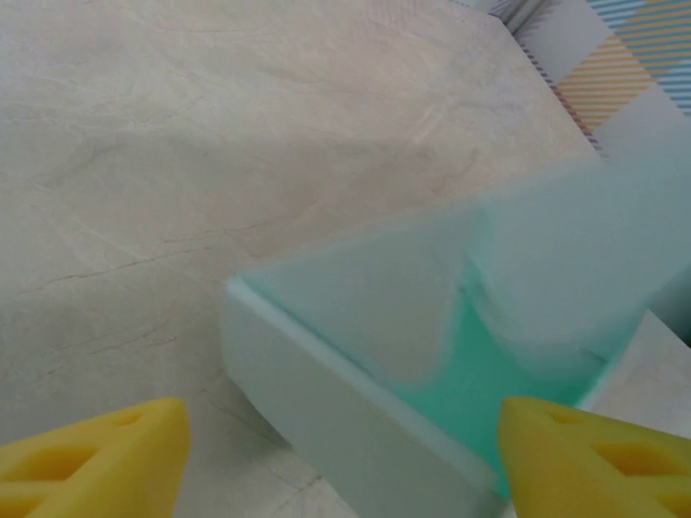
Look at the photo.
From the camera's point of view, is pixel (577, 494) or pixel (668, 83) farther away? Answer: pixel (668, 83)
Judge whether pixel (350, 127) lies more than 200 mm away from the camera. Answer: yes
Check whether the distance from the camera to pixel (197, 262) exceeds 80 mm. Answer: yes
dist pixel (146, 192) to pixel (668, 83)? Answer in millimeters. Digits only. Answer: 603
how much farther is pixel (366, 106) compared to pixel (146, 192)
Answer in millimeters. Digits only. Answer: 122
